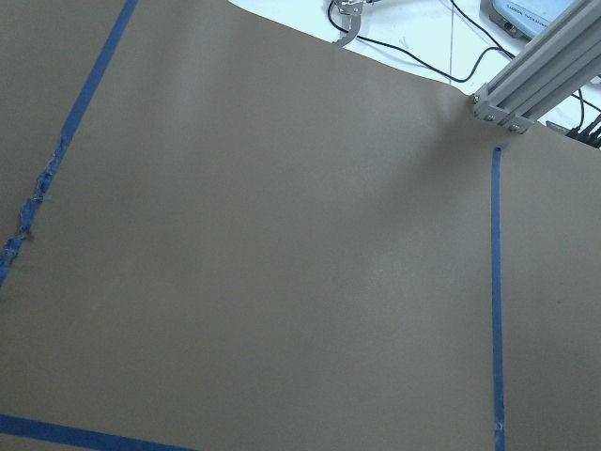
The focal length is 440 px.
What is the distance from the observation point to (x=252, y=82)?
16.42 inches

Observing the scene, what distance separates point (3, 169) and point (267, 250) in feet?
0.674

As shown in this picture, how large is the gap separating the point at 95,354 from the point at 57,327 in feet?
0.103

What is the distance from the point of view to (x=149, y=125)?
0.369 m

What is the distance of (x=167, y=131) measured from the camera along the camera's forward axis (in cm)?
37.3

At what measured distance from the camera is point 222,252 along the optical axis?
0.349m

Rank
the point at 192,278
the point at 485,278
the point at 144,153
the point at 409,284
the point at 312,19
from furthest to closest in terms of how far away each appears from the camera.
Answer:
1. the point at 312,19
2. the point at 485,278
3. the point at 409,284
4. the point at 144,153
5. the point at 192,278

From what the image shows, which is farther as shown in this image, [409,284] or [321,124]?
[321,124]

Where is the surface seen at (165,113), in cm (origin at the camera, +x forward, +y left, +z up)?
(37.8, 11.7, 9.9)

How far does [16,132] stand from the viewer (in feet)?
1.096

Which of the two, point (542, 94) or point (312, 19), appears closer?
point (542, 94)

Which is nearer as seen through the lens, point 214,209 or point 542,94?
point 214,209

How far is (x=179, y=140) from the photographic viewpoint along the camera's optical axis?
1.223 feet

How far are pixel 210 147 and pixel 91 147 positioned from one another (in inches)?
3.70

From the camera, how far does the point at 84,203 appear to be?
330mm

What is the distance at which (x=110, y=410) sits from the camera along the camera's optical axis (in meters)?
0.287

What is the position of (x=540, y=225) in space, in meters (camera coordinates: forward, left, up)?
(0.463, -0.254, 0.002)

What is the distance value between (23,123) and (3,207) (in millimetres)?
71

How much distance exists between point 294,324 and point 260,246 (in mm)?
69

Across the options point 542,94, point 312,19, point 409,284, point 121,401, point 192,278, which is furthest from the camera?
point 312,19

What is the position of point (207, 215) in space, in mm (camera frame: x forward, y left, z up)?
(356, 76, 10)

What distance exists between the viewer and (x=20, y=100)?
344 mm

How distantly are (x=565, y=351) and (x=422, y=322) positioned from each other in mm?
156
